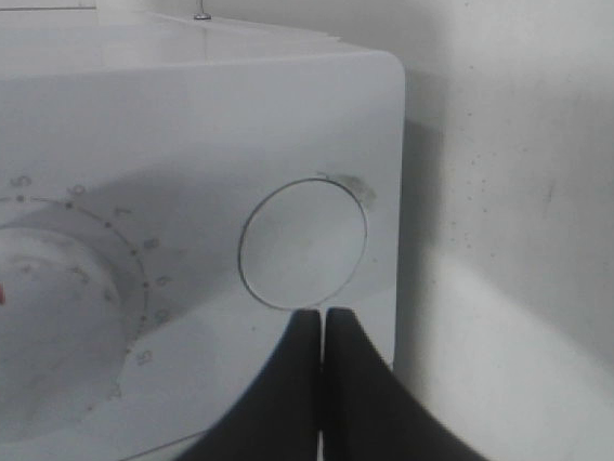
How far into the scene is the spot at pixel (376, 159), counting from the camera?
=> About 136 mm
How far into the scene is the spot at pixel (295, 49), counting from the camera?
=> About 133 mm
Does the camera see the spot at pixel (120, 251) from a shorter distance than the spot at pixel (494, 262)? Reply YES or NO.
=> YES
